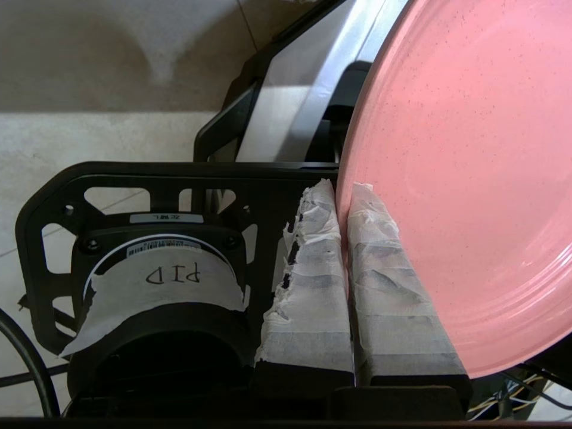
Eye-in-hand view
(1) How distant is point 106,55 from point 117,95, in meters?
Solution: That's roughly 0.060 m.
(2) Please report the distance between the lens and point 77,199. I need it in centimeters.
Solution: Depth: 22.0 cm.
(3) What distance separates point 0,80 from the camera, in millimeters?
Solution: About 584 mm from the camera.
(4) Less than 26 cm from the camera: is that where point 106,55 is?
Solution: no
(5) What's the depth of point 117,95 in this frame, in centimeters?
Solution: 63.7 cm, roughly.
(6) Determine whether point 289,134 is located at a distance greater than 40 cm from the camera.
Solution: yes
